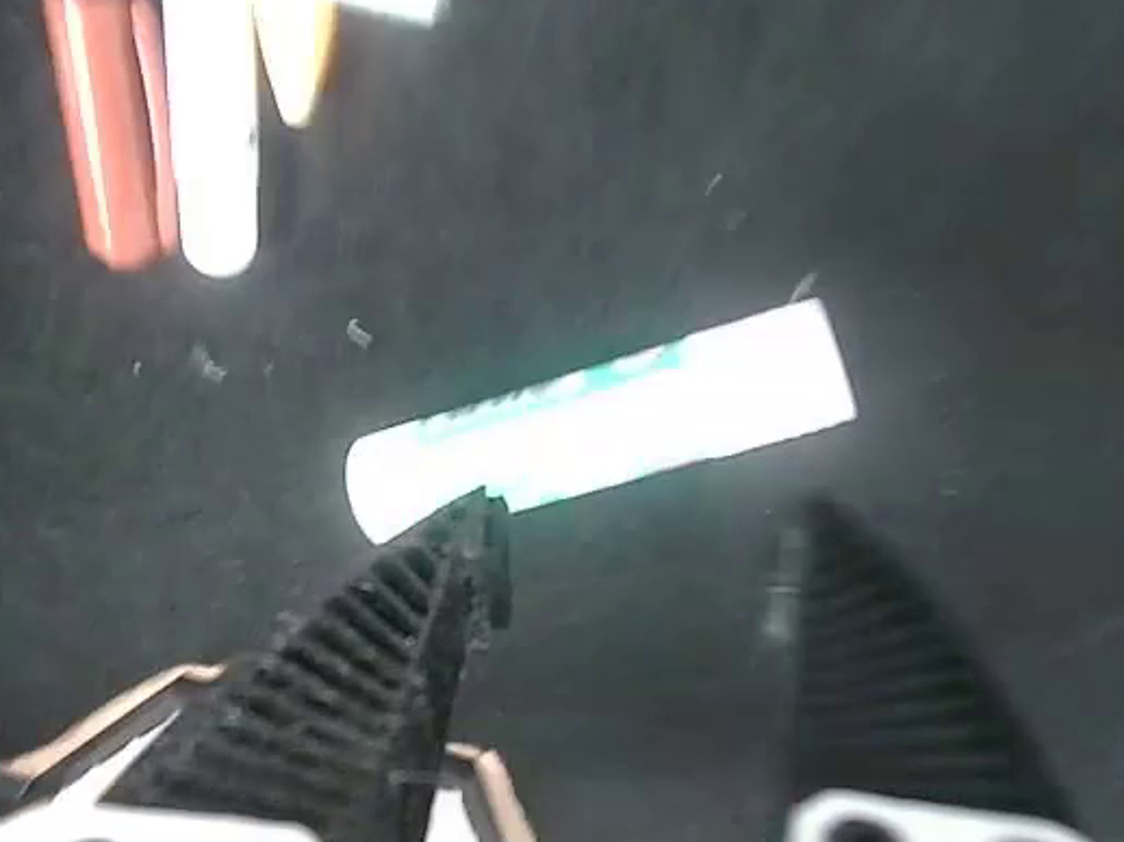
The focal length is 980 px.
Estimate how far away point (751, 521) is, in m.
0.18
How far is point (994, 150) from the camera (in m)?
0.15
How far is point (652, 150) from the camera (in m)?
0.15
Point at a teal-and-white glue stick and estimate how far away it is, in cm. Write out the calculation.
Pixel: (749, 383)
Endpoints: (352, 503), (841, 356)
Apparent size = √((841 − 352)² + (503 − 356)²) = 511 px
Actual size ≈ 9.0 cm
Depth = focal length × actual size / apparent size = 980 × 9.0 / 511 = 17.3 cm
